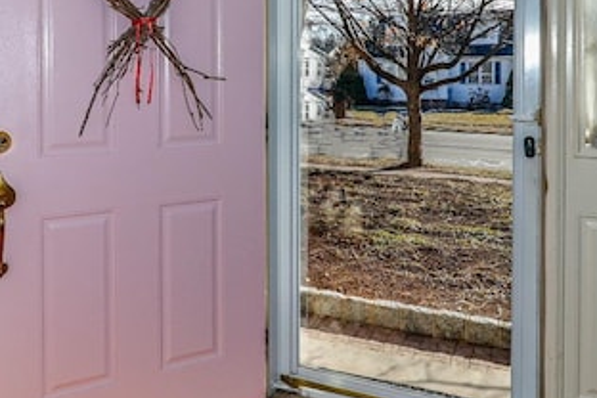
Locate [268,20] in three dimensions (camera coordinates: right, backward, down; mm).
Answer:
(-119, -2699, -703)

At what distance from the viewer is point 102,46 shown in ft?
7.22

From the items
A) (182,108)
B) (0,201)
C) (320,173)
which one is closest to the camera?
(0,201)

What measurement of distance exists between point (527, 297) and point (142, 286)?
51.9 inches

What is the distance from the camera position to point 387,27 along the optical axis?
261cm

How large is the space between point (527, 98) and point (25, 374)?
73.1 inches

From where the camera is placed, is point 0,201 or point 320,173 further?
point 320,173

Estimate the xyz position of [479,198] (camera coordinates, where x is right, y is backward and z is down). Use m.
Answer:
(0.64, -2.58, -0.01)

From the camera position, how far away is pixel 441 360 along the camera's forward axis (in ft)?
9.16

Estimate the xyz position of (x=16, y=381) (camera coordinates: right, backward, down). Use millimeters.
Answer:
(-873, -2130, 562)

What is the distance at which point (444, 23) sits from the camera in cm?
252

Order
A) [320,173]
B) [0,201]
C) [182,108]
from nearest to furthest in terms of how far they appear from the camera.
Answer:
[0,201]
[182,108]
[320,173]

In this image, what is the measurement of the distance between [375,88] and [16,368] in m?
1.59

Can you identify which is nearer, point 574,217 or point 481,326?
point 574,217

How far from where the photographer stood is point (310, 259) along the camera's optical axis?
2891 mm

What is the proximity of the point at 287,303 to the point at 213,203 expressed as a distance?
620 millimetres

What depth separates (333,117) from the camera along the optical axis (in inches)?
109

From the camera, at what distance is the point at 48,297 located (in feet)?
7.12

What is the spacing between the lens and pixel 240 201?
8.37 feet

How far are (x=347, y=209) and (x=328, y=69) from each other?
0.56 m

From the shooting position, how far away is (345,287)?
114 inches

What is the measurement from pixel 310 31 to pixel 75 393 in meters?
1.58

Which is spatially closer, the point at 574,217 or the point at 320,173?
the point at 574,217
